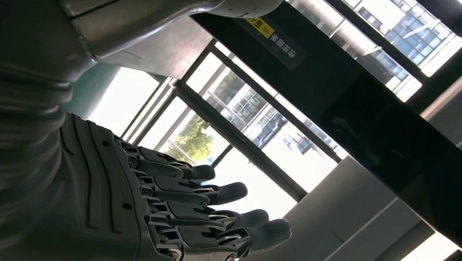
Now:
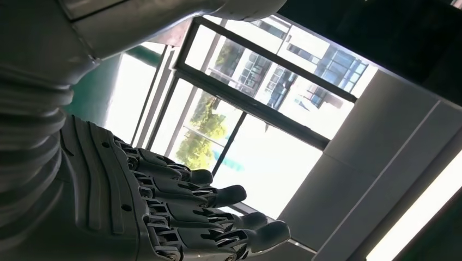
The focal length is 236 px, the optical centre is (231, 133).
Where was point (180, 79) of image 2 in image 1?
[176, 97]
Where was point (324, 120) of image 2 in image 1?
[307, 169]
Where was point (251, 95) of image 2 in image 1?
[241, 129]
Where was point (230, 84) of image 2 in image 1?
[223, 112]
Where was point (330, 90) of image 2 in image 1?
[316, 143]
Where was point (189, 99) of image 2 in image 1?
[183, 115]
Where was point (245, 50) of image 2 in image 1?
[245, 84]
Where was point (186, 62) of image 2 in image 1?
[187, 83]
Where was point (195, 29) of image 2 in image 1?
[204, 55]
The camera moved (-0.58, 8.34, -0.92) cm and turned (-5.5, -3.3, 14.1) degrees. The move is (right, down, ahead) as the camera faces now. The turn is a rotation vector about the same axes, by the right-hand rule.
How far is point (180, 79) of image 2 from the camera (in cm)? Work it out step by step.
Match in image 1: (176, 97)
Lens distortion: small
Corrected for the turn = (176, 97) rotated by (5.5, 3.3, -14.1) degrees = (179, 87)
Shift in y = 87 - 79 = 8 px, too small to triangulate
Estimated depth: about 251.1 cm
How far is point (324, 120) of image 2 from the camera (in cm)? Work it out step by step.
Match in image 1: (307, 169)
Lens distortion: small
Corrected for the turn = (307, 169) rotated by (5.5, 3.3, -14.1) degrees = (326, 125)
Shift in y = 125 - 120 = 5 px, too small to triangulate
Estimated depth: about 247.4 cm
